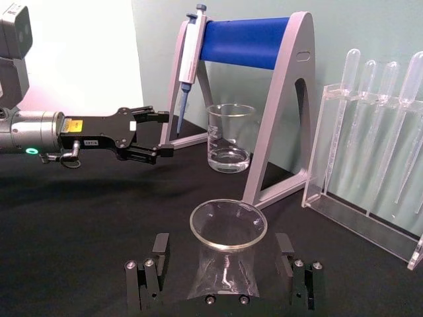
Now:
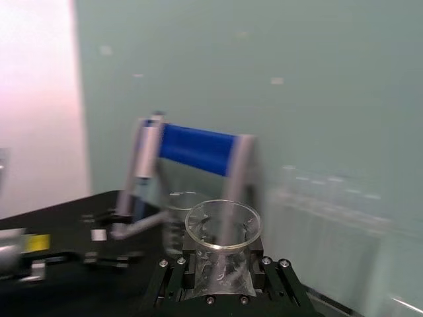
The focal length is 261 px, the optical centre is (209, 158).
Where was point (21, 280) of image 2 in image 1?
[60, 158]
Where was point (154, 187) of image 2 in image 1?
[201, 108]
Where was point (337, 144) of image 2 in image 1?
out of view
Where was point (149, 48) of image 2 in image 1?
out of view
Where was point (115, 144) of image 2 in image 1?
[165, 65]
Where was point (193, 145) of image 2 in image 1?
[237, 38]
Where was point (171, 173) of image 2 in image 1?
[218, 89]
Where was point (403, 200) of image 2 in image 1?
out of view
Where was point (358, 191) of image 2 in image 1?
out of view
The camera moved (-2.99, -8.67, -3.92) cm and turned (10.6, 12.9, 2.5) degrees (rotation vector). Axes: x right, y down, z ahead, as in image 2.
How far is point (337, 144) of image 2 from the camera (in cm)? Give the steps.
Same point in image 1: out of view, so can't triangulate
Depth: about 40.1 cm
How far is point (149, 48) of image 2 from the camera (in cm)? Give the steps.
Same point in image 1: out of view, so can't triangulate
Depth: about 66.5 cm
